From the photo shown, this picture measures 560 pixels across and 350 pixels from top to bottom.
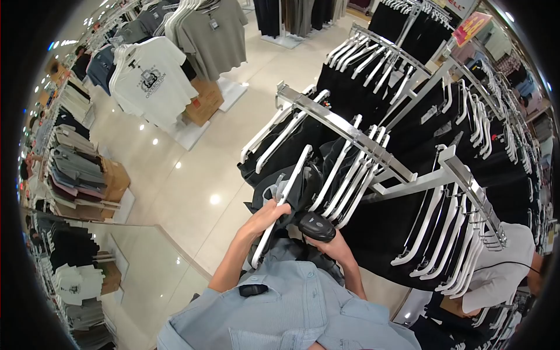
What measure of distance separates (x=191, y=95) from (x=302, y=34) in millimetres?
1630

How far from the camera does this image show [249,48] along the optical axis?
2.080 metres

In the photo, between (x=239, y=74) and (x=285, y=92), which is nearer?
(x=285, y=92)

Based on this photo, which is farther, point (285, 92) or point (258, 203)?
point (258, 203)

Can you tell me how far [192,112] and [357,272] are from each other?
183.1 cm

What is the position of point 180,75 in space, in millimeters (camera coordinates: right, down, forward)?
(-791, -725, 937)

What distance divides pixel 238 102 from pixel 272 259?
1841 mm

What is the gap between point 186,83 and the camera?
104.1 cm

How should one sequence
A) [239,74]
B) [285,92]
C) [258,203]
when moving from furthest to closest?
[239,74]
[258,203]
[285,92]

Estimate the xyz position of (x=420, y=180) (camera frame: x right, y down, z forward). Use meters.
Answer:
(0.298, 0.006, 0.340)

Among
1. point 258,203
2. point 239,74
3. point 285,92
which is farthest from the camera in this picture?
point 239,74

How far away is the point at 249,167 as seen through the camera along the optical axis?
1.894 ft

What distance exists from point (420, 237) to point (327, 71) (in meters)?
0.685

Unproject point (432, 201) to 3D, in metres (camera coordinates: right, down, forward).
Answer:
(0.313, 0.054, 0.307)

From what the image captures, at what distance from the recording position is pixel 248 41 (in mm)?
2083

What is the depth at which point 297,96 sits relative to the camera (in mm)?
400

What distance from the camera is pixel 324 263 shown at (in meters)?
0.515

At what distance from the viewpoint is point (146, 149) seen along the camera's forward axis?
214.5cm

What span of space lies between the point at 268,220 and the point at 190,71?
146.4 centimetres

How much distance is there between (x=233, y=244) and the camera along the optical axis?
0.375m

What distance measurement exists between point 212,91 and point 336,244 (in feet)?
5.813

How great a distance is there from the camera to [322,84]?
0.694m
